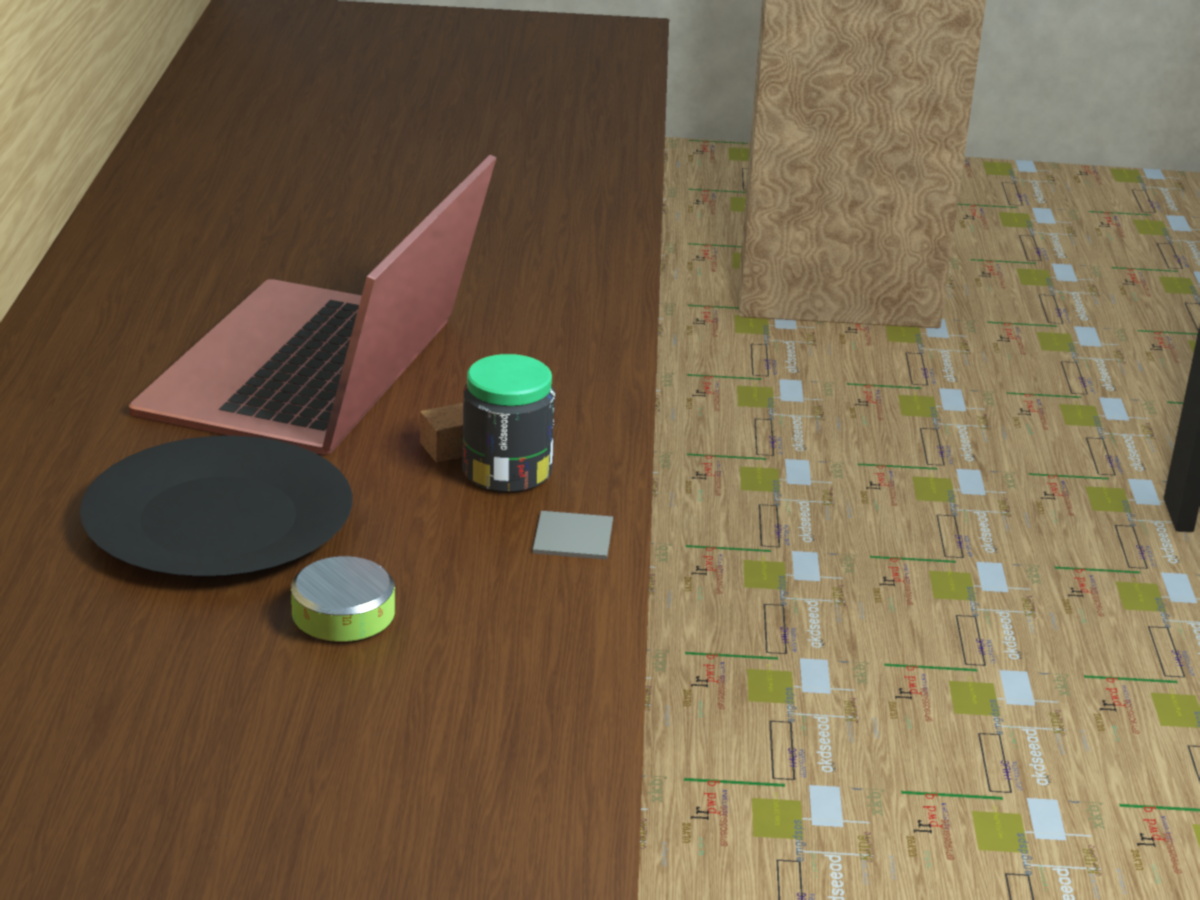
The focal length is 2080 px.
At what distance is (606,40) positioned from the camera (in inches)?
120.09

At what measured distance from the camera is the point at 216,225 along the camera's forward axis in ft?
7.944

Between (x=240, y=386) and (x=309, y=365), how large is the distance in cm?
7.9

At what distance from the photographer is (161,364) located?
211.9cm

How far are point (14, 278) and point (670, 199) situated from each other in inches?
103.00

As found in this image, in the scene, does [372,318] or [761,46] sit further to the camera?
[761,46]

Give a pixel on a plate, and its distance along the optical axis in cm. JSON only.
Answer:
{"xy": [216, 505], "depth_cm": 188.1}

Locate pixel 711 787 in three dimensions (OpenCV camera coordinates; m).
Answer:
(0.155, 0.469, 2.893)

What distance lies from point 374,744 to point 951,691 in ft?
5.492

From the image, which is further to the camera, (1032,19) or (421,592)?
(1032,19)

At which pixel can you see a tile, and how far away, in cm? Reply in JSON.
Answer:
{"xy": [573, 535], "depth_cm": 186.2}

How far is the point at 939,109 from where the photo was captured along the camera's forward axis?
394.6cm

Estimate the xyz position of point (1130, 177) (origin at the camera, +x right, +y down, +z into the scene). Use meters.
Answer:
(1.254, -0.644, 4.926)

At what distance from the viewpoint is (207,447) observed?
194.7 cm

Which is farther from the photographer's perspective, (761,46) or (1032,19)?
(1032,19)

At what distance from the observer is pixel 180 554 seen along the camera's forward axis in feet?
5.931

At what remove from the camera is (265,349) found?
2.131m

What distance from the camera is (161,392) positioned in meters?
2.043

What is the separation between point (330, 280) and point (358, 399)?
0.352 m
